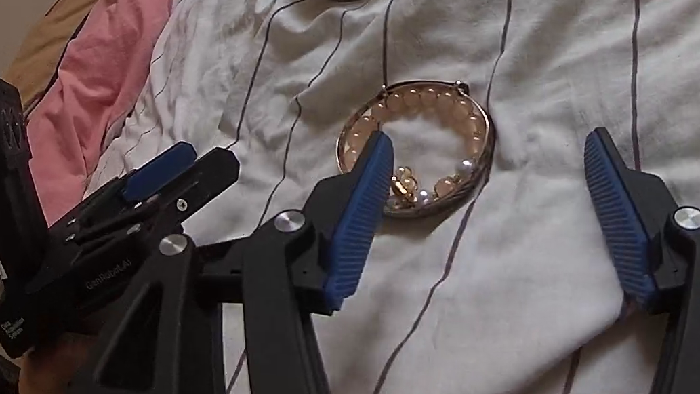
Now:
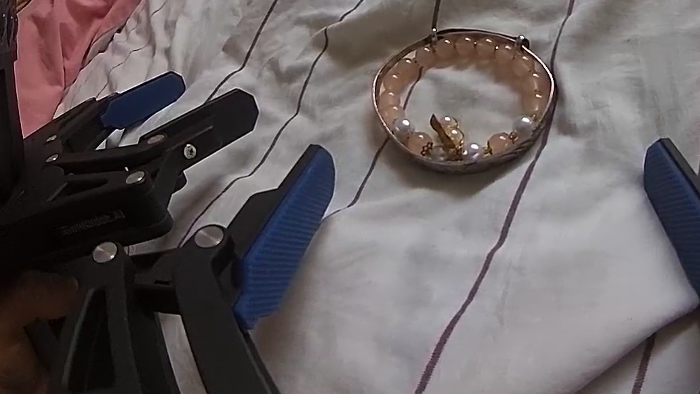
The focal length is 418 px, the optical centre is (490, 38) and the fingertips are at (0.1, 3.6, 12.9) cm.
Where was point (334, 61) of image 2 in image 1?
[308, 125]
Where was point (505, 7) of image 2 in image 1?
[445, 53]
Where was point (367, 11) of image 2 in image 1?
[327, 76]
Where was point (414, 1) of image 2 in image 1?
[364, 61]
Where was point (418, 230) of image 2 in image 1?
[380, 271]
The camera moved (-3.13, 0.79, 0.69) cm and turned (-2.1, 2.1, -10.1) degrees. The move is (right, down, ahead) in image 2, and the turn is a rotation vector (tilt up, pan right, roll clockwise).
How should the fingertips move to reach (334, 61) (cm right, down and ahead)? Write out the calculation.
In image 1: (308, 125)
Lens distortion: too large to triangulate
Depth by eye ≈ 17.7 cm
Right of the camera ≈ -6.9 cm
Down from the camera ≈ 1.0 cm
From the fingertips = (right, down, depth) - fingertips = (-6.9, 1.0, 17.7) - (0.1, 3.6, 12.9) = (-7.0, -2.6, 4.8) cm
If I closed now, would that point be between the fingertips? no
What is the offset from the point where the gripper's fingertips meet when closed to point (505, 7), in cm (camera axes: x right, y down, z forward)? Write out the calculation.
In image 1: (445, 53)
Lens distortion: small
Corrected for the turn = (445, 53) rotated by (2.1, -2.1, 10.1) degrees = (429, 28)
Parallax in x = 429 - 505 = -76 px
Pixels from centre = 429 - 490 = -61 px
Depth = (focal length × move right - pixels from centre × move ahead) / parallax = (418 × (-3.13) - (-61) × 0.69) / (-76) = (-1308.34 - (-42.09)) / (-76) = -1266.25 / (-76) = 16.7 cm
Right of the camera = (x - centre x) × depth / focal length = (505 - 490) × 16.7 / 418 = 0.6 cm
Down from the camera = (y - centre y) × depth / focal length = (7 - 38) × 16.7 / 418 = -1.2 cm
From the fingertips = (right, down, depth) - fingertips = (0.6, -1.2, 16.7) - (0.1, 3.6, 12.9) = (0.5, -4.8, 3.8) cm
If I closed now, would that point be between the fingertips? no
